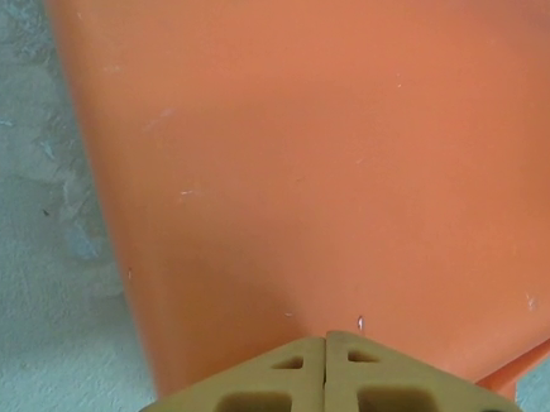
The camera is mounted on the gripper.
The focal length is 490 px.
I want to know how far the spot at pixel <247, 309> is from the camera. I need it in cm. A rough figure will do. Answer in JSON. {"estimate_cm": 10}
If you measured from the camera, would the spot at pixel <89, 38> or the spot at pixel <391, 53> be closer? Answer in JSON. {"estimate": "spot at pixel <89, 38>"}
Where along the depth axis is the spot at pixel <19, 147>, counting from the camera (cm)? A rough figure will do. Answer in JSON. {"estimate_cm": 15}
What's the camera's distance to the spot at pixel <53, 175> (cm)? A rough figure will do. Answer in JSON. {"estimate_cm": 16}
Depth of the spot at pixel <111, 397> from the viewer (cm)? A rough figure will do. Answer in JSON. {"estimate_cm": 15}
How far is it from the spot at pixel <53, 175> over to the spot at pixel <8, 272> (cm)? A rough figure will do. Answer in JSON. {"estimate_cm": 3}
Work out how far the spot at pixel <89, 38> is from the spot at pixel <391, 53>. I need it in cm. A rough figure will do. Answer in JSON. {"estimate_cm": 7}
